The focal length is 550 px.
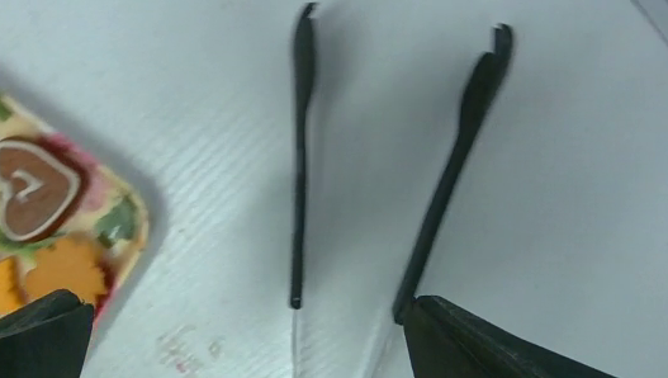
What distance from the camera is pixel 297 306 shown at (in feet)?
0.831

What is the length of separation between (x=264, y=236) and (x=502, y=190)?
109 millimetres

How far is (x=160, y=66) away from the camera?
0.822 ft

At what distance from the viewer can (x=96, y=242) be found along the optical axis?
251 mm

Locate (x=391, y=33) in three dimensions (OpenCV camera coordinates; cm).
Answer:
(2.4, -6.7, 25.2)

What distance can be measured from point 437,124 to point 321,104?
2.05 inches

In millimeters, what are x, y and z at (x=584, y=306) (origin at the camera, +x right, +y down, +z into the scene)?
(111, 53, 260)

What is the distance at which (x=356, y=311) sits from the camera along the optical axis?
260 mm

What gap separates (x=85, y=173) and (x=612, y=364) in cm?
25.8

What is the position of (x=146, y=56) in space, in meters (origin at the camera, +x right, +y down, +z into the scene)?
(-0.087, -0.061, 0.250)

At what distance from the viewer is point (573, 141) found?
0.840ft

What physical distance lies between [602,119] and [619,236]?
2.03 inches

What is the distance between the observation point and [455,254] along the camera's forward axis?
0.258 meters

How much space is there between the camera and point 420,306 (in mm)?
141

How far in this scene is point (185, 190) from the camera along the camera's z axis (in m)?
0.255

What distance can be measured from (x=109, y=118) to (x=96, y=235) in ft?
0.184

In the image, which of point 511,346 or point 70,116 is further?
point 70,116

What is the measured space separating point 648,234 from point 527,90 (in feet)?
0.269

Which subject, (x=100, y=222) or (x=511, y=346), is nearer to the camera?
(x=511, y=346)

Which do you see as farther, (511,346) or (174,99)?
(174,99)

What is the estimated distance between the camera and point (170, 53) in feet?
0.821
